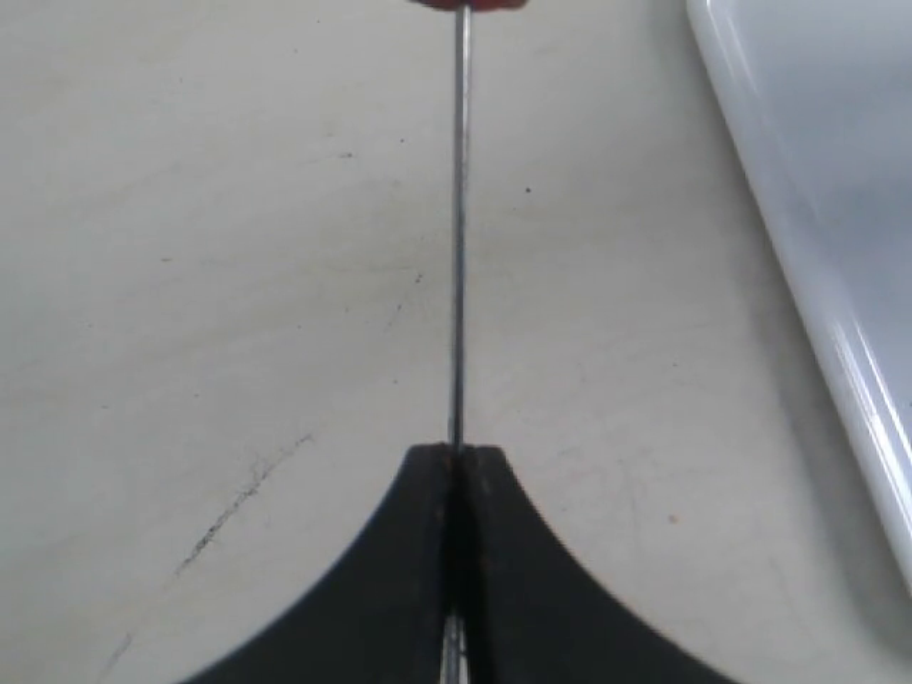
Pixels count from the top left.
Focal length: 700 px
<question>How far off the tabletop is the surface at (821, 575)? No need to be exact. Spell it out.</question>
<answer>Zero inches</answer>
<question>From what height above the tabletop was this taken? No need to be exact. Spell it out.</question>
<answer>Ten inches</answer>
